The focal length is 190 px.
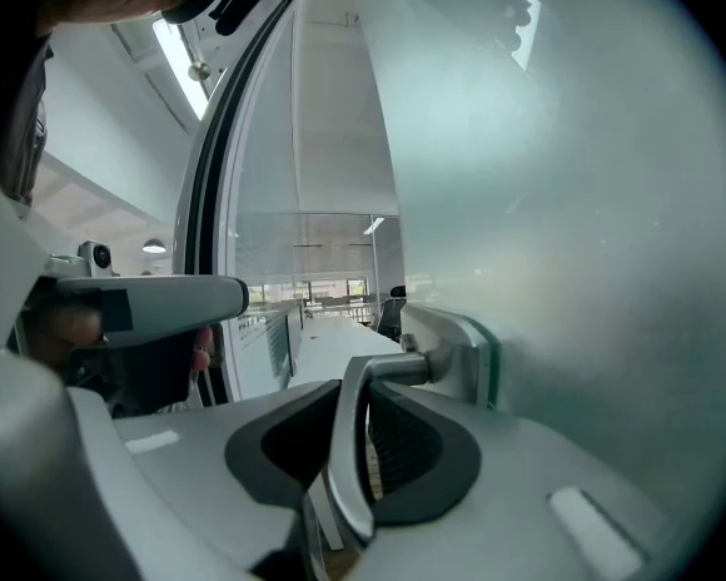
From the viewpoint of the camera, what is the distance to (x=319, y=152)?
2.771 meters

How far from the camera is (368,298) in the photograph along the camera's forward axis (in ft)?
11.346

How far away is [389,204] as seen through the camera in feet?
10.700

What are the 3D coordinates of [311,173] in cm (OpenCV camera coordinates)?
(-86.2, -196.0, 282.4)

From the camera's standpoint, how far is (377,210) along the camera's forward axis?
10.591 feet

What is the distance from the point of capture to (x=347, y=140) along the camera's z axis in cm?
283.5

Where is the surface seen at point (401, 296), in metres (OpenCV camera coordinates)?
(0.611, 0.090, 2.995)

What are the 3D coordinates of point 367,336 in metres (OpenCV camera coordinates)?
(0.033, 0.346, 1.408)

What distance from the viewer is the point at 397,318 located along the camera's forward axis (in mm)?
2716

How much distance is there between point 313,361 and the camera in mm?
946

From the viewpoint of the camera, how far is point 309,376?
2.501ft

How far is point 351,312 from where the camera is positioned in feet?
11.209
